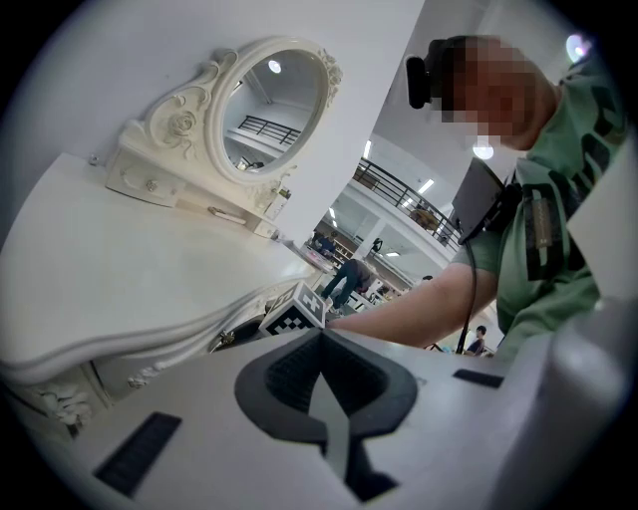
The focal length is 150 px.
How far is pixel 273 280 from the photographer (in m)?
0.370

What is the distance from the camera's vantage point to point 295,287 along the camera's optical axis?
0.770ft

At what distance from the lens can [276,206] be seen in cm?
72.6

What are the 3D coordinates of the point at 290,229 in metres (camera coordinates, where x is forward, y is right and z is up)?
(1.360, -0.251, 0.232)

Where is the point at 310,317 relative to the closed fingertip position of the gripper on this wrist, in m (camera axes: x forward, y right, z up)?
(0.083, -0.018, -0.030)

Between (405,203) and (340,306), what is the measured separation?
3.404 m

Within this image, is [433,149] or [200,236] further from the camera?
[433,149]

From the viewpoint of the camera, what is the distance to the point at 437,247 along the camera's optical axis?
333.2cm

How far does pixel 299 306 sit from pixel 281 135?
5254mm

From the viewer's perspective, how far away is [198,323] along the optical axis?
12.7 centimetres

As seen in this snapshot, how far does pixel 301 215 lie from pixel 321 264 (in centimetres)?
49.8

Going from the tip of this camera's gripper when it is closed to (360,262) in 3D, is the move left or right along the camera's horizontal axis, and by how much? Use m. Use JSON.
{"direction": "right", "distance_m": 0.773}

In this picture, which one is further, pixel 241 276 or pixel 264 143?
pixel 264 143

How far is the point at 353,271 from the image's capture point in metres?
2.738

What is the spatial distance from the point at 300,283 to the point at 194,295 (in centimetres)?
15.4

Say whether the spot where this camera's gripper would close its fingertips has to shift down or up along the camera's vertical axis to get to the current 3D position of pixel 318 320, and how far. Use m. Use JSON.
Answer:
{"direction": "down", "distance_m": 0.038}

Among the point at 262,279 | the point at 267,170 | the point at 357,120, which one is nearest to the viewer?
the point at 262,279

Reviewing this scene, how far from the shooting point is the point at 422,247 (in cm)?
349.9

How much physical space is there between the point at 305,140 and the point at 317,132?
0.096m

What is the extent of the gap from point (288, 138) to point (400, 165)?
3.818m

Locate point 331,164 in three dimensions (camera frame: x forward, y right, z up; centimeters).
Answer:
(116.2, 11.4, 76.2)

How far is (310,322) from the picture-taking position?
193mm

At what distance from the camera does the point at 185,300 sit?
13.5 centimetres

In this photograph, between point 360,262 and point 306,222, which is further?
point 360,262

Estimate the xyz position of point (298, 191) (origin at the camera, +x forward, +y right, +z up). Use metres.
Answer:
(1.000, -0.135, 0.440)

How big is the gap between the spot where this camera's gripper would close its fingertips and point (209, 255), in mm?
268

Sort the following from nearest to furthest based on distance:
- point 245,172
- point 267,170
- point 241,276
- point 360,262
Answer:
point 241,276 → point 245,172 → point 267,170 → point 360,262
